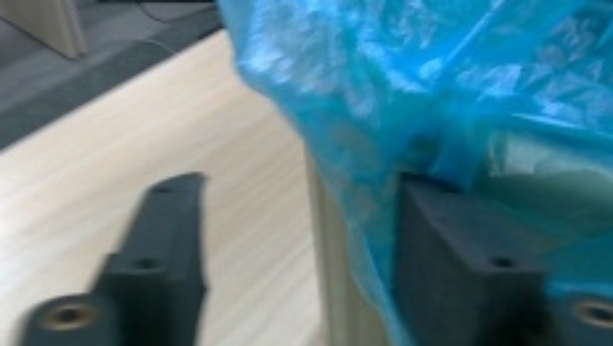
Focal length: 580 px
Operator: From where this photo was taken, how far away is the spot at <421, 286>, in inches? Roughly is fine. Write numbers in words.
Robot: four inches
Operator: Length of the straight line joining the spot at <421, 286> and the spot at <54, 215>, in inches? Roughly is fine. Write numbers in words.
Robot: thirteen inches
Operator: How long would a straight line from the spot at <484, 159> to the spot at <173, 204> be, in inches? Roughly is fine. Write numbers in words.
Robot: two inches
